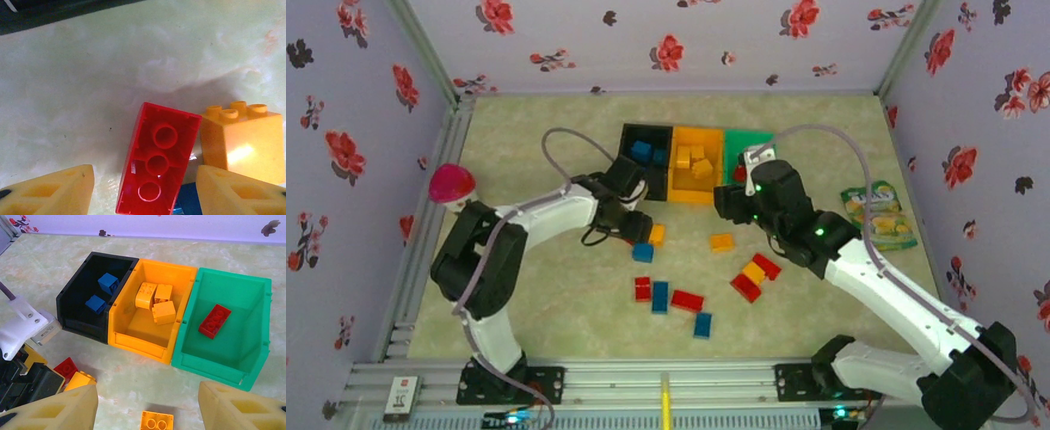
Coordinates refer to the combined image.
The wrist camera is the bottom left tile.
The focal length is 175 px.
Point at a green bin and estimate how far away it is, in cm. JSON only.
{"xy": [210, 370], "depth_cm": 26.7}
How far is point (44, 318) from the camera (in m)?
0.234
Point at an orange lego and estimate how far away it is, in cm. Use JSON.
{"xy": [157, 421], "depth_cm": 25.8}
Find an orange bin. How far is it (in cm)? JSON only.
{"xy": [138, 343], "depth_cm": 30.2}
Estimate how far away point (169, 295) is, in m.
0.356
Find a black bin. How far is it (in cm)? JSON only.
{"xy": [83, 327], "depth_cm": 34.1}
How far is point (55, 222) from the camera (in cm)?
60.2
